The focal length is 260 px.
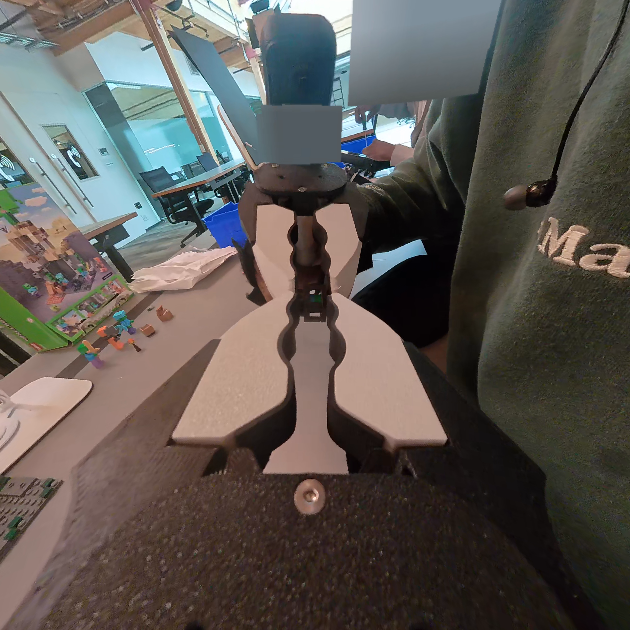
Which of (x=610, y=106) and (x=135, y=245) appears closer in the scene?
(x=610, y=106)

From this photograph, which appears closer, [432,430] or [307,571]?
[307,571]

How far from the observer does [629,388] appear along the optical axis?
100mm

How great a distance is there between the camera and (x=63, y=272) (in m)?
0.52

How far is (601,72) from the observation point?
4.39 inches

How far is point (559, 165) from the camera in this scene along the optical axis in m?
0.14

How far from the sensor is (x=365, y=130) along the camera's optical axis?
1.68m

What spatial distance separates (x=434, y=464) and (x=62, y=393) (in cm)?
51.7

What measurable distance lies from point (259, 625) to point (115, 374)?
18.29 inches

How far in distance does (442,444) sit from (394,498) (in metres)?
0.02

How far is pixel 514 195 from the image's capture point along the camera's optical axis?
0.15 metres

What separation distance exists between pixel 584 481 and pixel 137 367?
1.545ft

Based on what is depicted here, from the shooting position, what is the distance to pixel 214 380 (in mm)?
77

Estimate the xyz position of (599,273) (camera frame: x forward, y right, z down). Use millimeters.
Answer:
(107, 115, -17)

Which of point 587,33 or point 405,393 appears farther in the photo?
point 587,33

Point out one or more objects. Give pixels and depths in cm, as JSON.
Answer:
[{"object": "lego box", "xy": [51, 265], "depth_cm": 50.4}, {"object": "white paper bag", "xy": [184, 269], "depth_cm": 58.3}]

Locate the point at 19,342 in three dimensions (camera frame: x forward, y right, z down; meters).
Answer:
(2.528, -2.823, 0.262)

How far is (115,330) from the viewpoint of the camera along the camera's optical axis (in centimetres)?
43.5
